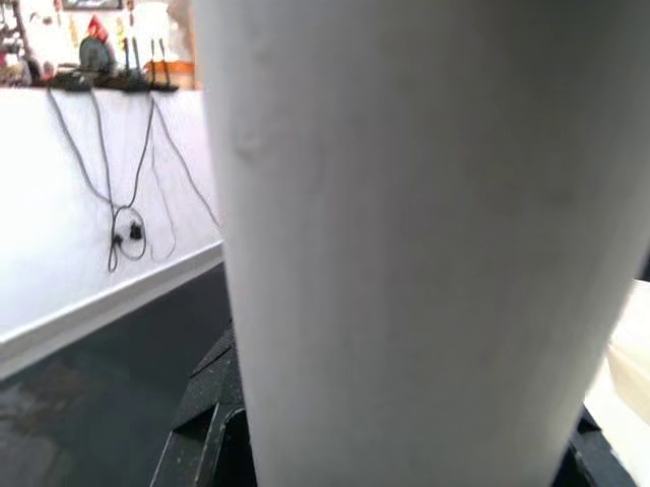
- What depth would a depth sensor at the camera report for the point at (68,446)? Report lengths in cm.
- ~25.9 cm
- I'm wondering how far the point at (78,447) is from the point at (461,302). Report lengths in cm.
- ~30.1 cm
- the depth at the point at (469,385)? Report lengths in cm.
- ~5.2 cm
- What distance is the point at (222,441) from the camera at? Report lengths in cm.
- ~6.3 cm
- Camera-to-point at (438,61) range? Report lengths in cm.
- ~4.0 cm
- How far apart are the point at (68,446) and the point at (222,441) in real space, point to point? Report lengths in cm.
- ~26.6 cm
